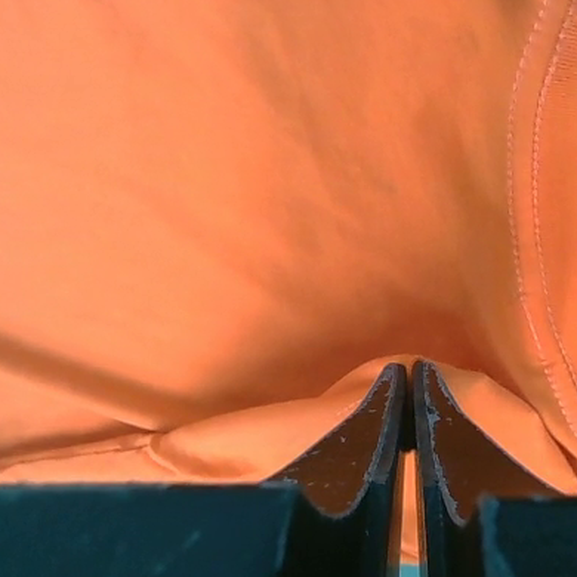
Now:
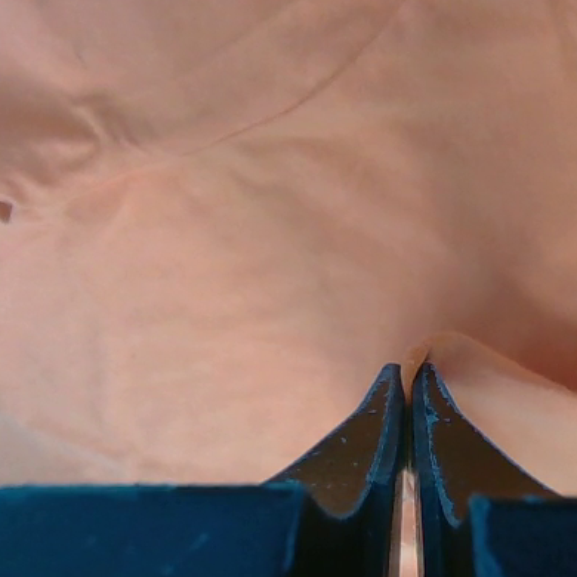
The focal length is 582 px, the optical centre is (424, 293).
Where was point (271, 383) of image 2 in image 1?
[200, 329]
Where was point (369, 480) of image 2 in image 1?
on the gripper
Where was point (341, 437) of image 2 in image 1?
on the gripper
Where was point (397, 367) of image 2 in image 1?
on the gripper
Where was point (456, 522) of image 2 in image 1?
on the gripper
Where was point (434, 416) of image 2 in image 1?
on the gripper
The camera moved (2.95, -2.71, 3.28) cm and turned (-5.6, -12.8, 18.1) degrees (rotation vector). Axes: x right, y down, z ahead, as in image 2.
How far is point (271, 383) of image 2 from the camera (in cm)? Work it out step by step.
Match in image 1: (200, 329)
Lens distortion: small
With the camera's turn undone = (200, 329) rotated by (5.6, 12.8, -18.1) degrees = (350, 316)
Parallax in x = 350 − 271 = 79 px
Pixels from centre = 350 − 424 = -74 px
Depth = (focal length × move right − pixels from centre × move ahead) / parallax = (582 × 2.95 − (-74) × 3.28) / 79 = (1716.9 − (-242.72)) / 79 = 1959.62 / 79 = 24.8 cm
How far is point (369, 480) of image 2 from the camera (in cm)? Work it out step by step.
Match in image 1: it moves with the camera, so can't triangulate
Depth by eye ≈ 7.7 cm
